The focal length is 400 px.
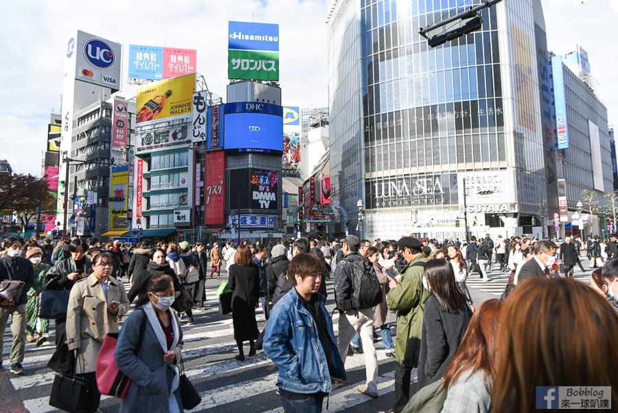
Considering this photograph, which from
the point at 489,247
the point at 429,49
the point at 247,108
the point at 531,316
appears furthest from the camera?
the point at 247,108

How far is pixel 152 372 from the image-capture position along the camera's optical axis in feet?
10.3

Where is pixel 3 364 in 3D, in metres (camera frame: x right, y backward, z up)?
(-5.16, -6.66, -2.66)

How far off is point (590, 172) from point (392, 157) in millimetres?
49319

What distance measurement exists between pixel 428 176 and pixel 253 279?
4295 cm

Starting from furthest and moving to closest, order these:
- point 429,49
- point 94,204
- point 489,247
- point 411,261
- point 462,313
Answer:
point 94,204, point 429,49, point 489,247, point 411,261, point 462,313

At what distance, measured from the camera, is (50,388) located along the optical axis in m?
5.68

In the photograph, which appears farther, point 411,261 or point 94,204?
point 94,204

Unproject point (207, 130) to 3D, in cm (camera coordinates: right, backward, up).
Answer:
(-1449, -5616, 1073)

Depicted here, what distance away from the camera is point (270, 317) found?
314cm

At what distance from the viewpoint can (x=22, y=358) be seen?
20.4 feet

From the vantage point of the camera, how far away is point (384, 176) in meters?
49.7

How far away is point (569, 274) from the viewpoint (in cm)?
1616

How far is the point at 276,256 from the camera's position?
27.0 feet

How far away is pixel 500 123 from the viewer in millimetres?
45312

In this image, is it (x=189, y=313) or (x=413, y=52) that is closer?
(x=189, y=313)

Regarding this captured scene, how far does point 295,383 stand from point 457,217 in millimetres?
42733

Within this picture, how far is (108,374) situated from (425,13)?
52558 millimetres

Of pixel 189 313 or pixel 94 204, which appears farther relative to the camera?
pixel 94 204

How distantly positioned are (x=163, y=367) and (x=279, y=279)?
3737mm

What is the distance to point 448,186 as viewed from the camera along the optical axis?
4594cm

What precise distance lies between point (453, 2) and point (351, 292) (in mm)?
49972

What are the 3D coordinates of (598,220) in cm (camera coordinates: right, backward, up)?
(5254, -7175, -249)
